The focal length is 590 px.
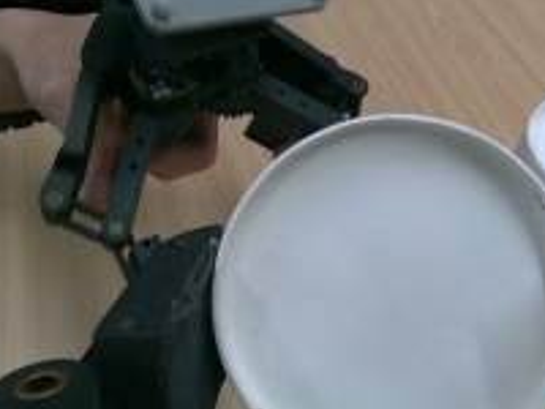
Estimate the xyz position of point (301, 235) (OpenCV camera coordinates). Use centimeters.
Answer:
(0.5, 0.5, 8.9)

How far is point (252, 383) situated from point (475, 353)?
0.033 metres

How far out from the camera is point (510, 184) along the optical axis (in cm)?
8.5

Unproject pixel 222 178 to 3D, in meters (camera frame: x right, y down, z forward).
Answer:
(-0.033, -0.017, 0.420)

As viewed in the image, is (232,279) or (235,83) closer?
(232,279)

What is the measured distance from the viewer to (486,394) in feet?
0.273

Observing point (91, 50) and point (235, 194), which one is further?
point (235, 194)

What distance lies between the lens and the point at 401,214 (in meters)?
0.088

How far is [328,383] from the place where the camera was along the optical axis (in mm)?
86

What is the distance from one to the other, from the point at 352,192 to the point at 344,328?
0.067 ft

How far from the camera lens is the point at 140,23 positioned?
220mm

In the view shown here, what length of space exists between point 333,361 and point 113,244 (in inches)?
5.65

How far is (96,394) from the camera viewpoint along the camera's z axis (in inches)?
2.62

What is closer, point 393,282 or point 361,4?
point 393,282

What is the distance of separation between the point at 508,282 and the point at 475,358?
0.012 meters

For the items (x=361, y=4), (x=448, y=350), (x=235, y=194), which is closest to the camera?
(x=448, y=350)

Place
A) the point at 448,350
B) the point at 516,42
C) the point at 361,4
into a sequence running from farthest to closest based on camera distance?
the point at 361,4
the point at 516,42
the point at 448,350

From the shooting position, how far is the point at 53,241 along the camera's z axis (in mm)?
395

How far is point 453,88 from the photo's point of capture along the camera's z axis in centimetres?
46.5

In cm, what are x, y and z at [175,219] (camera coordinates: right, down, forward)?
(-6.2, 1.0, 39.8)

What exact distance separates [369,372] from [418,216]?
0.080 feet

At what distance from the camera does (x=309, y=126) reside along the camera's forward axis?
0.249 m
